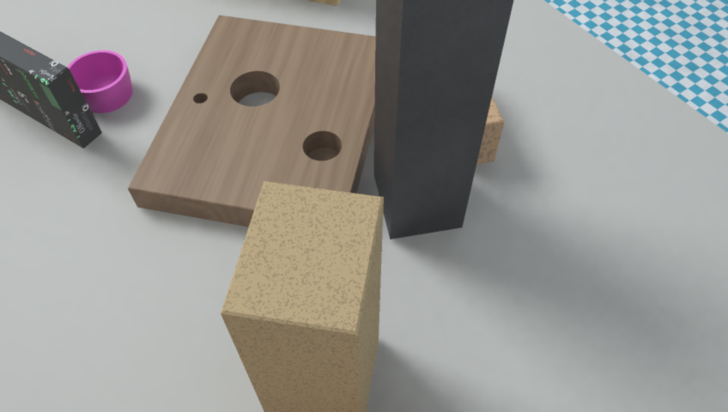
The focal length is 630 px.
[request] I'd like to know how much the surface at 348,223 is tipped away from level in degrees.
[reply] 0
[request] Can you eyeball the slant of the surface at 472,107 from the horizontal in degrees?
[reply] 90
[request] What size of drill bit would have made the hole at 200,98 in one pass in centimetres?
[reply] 0.8
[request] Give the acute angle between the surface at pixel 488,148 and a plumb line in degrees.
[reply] 0
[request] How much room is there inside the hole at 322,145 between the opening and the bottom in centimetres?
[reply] 1.4
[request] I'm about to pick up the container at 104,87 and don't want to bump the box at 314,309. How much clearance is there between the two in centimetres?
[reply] 18.1
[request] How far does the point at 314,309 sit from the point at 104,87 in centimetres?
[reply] 25.0
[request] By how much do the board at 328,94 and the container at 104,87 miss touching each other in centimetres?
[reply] 3.5
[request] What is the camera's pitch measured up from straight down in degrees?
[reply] 35
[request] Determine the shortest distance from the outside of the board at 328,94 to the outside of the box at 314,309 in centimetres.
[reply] 4.8
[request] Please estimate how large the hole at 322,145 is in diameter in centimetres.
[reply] 2.1
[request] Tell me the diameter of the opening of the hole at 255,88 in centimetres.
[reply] 2.9
